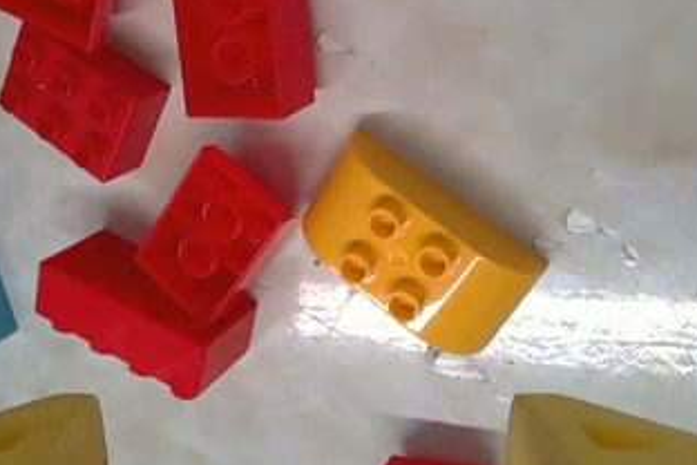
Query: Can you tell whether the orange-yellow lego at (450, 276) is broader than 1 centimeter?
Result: yep
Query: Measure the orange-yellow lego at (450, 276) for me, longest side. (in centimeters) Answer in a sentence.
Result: The longest measurement of the orange-yellow lego at (450, 276) is around 5.9 centimeters.
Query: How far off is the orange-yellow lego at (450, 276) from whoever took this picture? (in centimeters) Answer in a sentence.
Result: The orange-yellow lego at (450, 276) appears at a camera distance of 22.5 centimeters.
